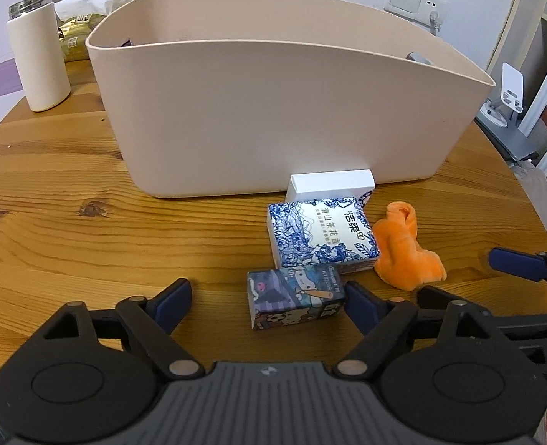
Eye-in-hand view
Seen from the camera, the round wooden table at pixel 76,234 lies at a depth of 0.168 m.
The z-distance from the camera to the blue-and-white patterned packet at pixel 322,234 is 0.167 m.
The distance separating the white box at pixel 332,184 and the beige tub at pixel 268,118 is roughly 0.065 m.
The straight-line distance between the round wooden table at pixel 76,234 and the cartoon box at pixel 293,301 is 0.155 m.
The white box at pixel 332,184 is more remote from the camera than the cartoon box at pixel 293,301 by 0.050 m.
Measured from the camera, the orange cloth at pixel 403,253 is 0.165 m away.
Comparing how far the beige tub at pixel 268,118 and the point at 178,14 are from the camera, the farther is the point at 178,14.
